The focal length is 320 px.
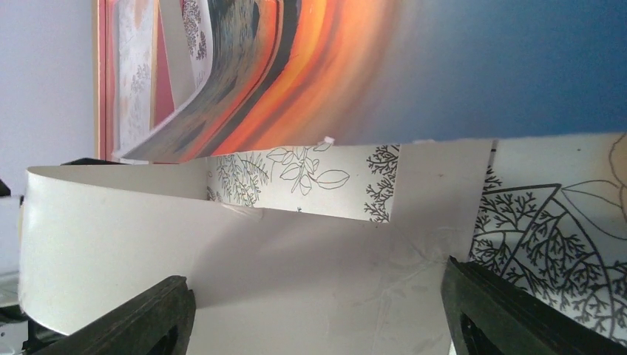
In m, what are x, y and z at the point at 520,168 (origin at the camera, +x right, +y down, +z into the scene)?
(0.053, -0.003, 0.081)

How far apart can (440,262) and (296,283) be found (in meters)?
0.04

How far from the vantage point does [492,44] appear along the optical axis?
8.4cm

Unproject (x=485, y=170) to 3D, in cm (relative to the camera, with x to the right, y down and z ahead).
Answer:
(4.7, -0.3, 8.7)

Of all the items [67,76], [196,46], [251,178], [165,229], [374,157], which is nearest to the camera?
[165,229]

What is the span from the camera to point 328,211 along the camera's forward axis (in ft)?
0.45

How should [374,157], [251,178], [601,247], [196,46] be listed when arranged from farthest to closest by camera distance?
[196,46] > [251,178] > [374,157] > [601,247]

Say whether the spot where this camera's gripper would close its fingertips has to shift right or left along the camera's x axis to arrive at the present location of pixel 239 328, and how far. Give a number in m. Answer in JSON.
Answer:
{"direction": "left", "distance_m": 0.024}

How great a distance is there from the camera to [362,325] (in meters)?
0.09

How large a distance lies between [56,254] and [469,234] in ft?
0.44

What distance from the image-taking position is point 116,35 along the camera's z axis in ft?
1.67

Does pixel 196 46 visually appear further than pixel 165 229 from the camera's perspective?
Yes

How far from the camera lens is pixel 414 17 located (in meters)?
0.10

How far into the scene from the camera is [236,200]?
0.676ft

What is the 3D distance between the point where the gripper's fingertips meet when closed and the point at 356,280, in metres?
0.01

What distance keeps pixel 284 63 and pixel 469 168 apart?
106 millimetres

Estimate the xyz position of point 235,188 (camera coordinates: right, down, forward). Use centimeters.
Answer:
(-5.2, 0.6, 20.7)

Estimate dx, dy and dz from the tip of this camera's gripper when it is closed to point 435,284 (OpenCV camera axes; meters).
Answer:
(0.035, -0.002, 0.001)

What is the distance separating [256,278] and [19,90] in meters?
0.93

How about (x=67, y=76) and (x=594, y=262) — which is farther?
(x=67, y=76)

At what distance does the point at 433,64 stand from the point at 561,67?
33 millimetres

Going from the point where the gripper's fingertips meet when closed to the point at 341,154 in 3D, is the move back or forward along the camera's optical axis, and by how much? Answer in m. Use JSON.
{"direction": "forward", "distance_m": 0.035}

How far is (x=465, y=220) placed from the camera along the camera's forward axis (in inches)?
3.63

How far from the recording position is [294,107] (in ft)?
0.50

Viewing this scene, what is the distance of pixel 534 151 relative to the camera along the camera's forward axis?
3.08 inches

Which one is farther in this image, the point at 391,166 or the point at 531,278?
the point at 391,166

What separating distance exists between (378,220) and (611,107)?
0.234ft
